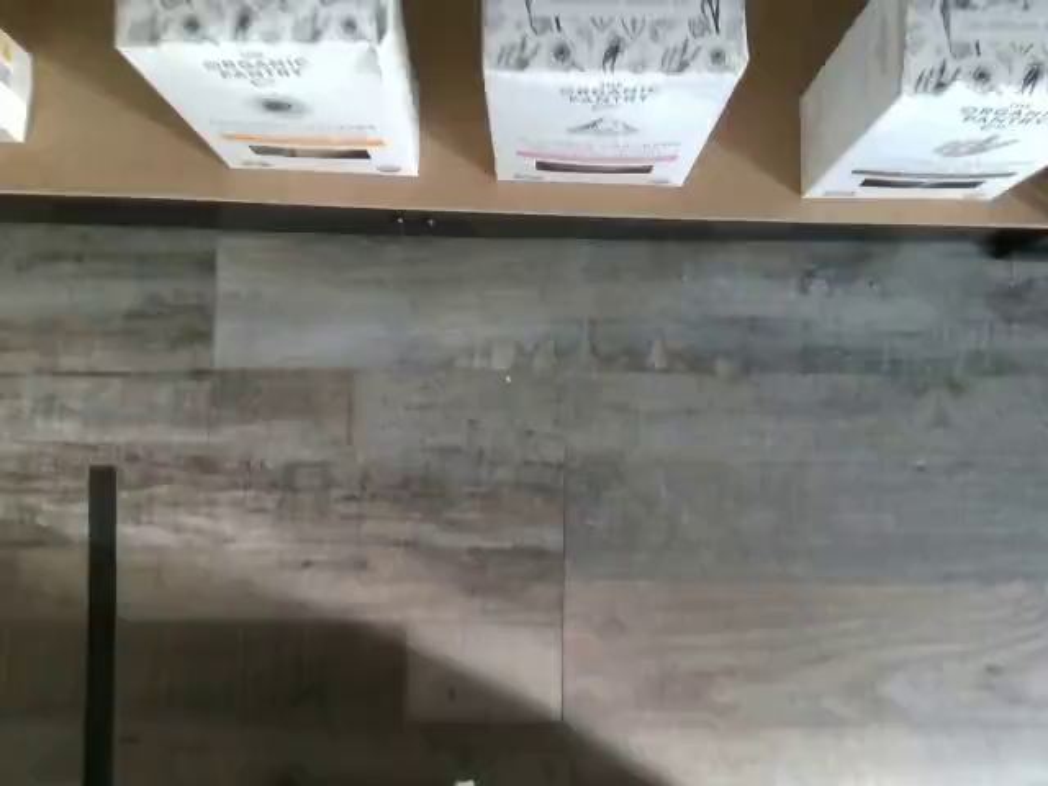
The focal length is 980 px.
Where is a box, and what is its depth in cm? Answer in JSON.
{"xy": [609, 90], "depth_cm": 47.1}
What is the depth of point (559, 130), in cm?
52.6
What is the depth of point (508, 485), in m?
0.686
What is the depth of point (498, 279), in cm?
69.9
